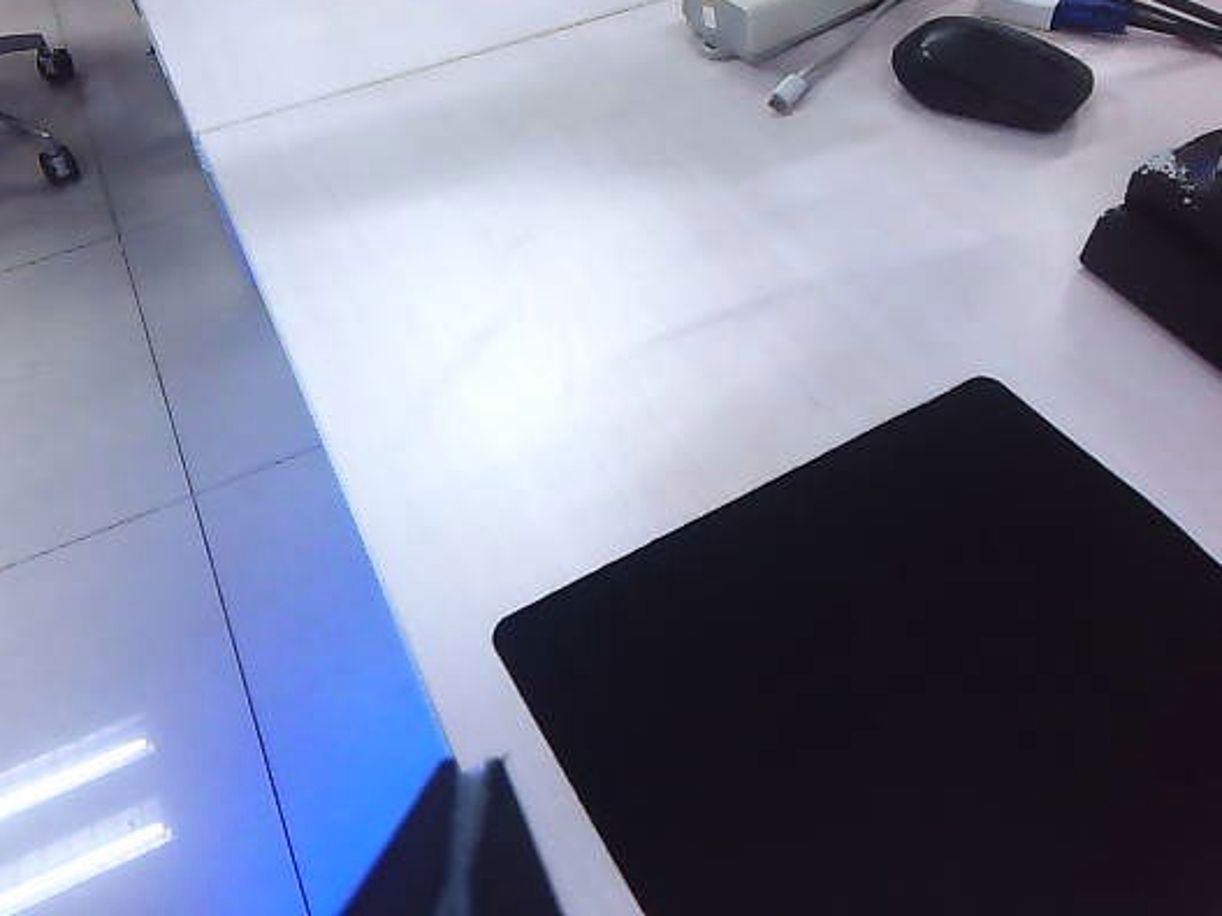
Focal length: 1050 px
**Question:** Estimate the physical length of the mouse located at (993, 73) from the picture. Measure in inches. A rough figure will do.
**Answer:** It comes to about 4 in.

